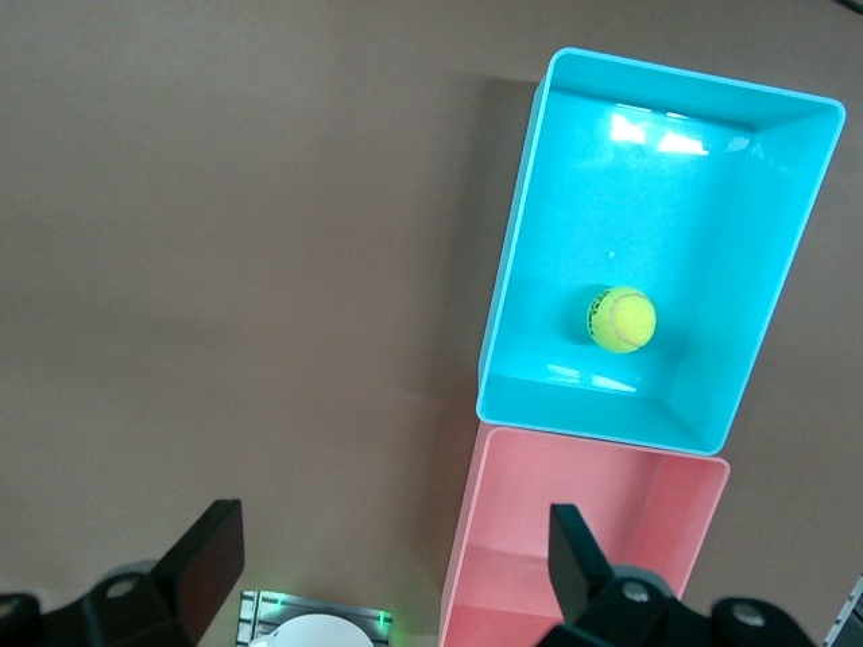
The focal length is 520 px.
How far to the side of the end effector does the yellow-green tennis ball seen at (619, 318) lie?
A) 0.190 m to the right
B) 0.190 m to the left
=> A
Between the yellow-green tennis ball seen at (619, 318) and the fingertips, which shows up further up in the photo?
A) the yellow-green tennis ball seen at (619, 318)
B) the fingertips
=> A
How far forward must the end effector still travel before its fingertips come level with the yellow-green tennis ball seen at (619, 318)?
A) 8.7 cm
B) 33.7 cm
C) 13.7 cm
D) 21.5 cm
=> B
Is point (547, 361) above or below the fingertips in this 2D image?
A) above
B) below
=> A
